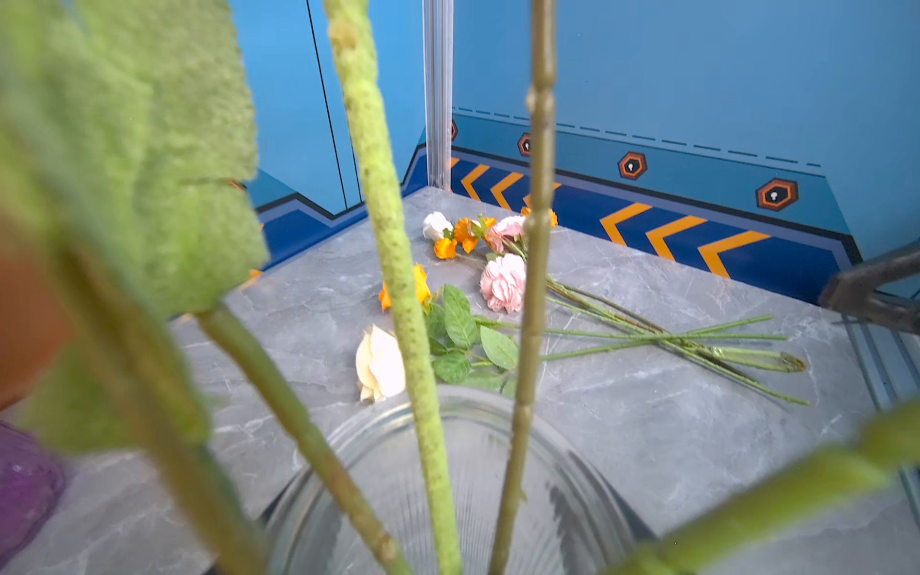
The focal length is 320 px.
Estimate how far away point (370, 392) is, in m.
0.31
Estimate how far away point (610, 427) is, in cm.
31.2
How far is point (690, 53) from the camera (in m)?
0.46
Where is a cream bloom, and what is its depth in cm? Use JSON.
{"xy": [378, 358], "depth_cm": 31.3}
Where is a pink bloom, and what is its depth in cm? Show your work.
Pixel: (506, 270)
Opposite edges: (500, 308), (504, 255)
Span in pixels = √((504 - 500)² + (308 - 255)²) = 53 px
True span ≈ 6.7 cm
Depth = focal length × true span / span in pixels = 320 × 6.7 / 53 = 40.5 cm
